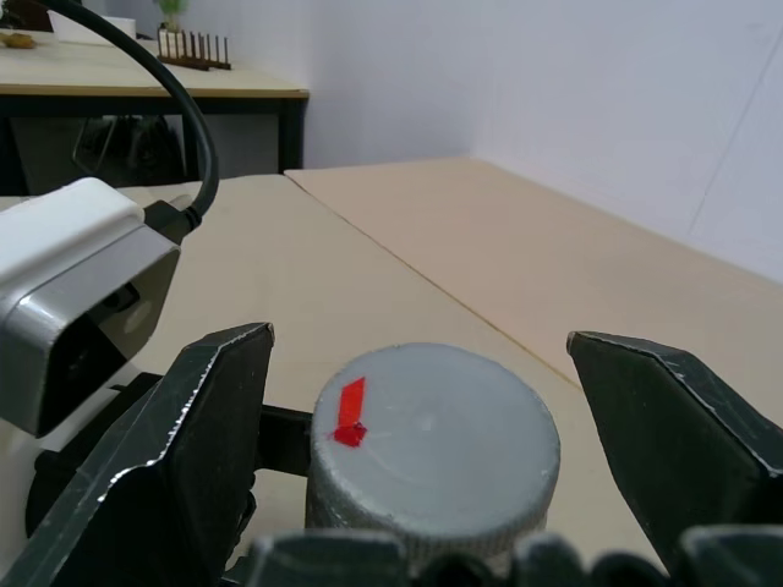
object width the ribbed grey lid at pixel [428, 451]	1.8 inches.
the ribbed grey lid at pixel [428, 451] depth value	3.3 inches.
